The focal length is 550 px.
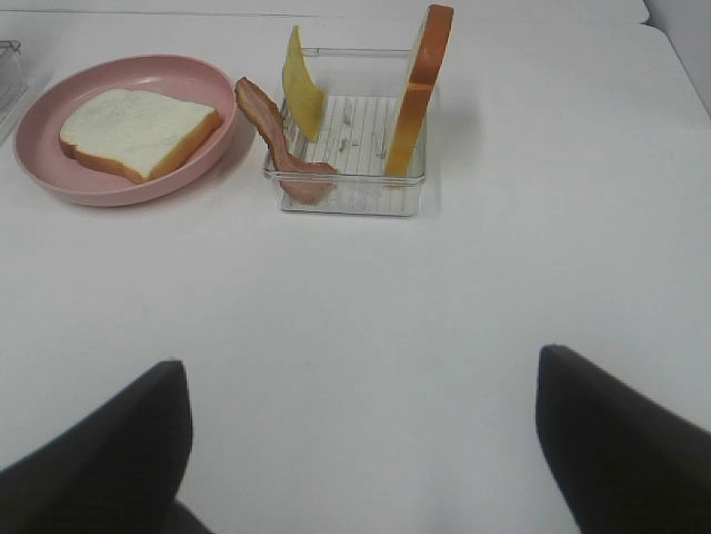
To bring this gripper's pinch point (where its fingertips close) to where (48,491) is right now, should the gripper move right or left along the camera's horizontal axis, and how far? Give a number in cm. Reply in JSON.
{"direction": "left", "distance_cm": 3.9}

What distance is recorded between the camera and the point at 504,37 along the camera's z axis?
0.654 metres

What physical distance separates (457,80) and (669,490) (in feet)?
1.875

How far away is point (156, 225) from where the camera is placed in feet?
1.569

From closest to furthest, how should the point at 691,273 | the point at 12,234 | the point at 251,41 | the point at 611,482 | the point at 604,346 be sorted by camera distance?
1. the point at 611,482
2. the point at 604,346
3. the point at 691,273
4. the point at 12,234
5. the point at 251,41

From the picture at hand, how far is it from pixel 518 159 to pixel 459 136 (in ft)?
0.203

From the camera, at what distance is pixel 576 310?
410 millimetres

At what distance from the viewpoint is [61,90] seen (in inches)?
22.27

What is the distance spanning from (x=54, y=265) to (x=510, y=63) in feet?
1.629

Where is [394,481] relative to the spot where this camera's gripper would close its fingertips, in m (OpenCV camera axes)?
(0.024, 0.110, 0.216)

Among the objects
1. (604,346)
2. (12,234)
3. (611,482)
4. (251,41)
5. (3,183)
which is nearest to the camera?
(611,482)

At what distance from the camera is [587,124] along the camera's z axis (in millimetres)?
548

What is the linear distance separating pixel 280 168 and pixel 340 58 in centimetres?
16.8

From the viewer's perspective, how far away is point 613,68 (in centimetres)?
60.7

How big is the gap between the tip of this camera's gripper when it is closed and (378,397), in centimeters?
26.0

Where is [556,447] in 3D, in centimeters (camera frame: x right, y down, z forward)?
(4.0, 4.0, 11.2)

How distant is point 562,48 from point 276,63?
0.326 m

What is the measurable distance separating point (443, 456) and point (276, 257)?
0.656 ft

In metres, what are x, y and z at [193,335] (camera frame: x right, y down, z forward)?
(-0.118, 0.065, 0.407)

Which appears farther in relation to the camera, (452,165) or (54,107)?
(54,107)

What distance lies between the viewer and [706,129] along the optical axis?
1.762 feet

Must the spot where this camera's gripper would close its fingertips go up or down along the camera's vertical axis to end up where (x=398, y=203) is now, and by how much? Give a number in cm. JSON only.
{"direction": "up", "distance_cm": 6.7}

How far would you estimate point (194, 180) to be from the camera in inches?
20.18

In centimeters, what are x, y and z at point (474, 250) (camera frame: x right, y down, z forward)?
(9.7, 0.4, 45.0)

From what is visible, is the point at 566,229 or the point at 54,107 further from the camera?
the point at 54,107

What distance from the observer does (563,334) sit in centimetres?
39.8

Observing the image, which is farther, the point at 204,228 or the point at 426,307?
the point at 204,228
